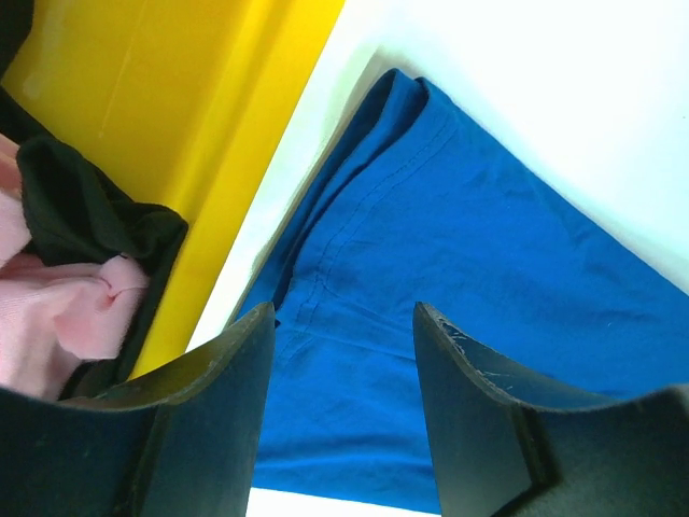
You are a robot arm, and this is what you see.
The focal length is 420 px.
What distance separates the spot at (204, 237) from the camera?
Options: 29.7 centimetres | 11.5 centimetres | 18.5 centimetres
11.5 centimetres
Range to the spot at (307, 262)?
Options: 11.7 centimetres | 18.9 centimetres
18.9 centimetres
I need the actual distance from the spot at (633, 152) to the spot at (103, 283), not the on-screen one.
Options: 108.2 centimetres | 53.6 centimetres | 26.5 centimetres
26.5 centimetres
